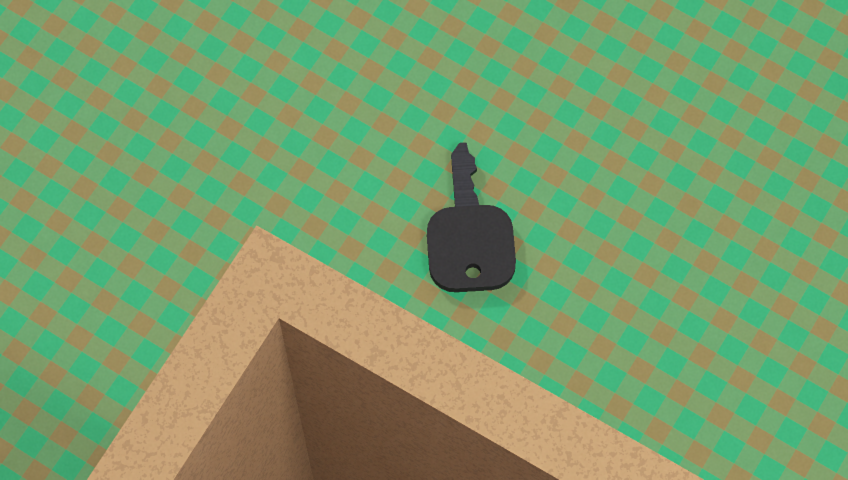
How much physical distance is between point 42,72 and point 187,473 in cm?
27.7

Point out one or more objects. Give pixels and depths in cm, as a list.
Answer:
- key (469, 236): 48.3 cm

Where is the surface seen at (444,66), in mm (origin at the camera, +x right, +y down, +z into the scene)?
(5, -47, 503)

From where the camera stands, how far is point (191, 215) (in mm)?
488

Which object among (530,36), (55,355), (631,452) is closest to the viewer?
(631,452)

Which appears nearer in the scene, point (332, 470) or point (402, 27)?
point (332, 470)

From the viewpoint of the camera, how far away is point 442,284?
47.8 cm

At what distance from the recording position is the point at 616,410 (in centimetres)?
47.1

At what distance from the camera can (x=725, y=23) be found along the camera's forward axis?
508 mm

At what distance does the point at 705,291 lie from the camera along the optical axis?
48.2 centimetres

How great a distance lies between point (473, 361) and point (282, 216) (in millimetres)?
248

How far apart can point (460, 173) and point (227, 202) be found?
6.1 cm

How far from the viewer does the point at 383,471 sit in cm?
29.6

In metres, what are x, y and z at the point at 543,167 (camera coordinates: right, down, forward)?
(0.031, -0.019, 0.493)

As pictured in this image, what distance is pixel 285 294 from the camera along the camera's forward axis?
0.248 metres

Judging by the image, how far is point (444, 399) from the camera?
0.797 ft

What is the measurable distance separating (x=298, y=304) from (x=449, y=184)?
24.6cm

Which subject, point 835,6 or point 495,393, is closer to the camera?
point 495,393
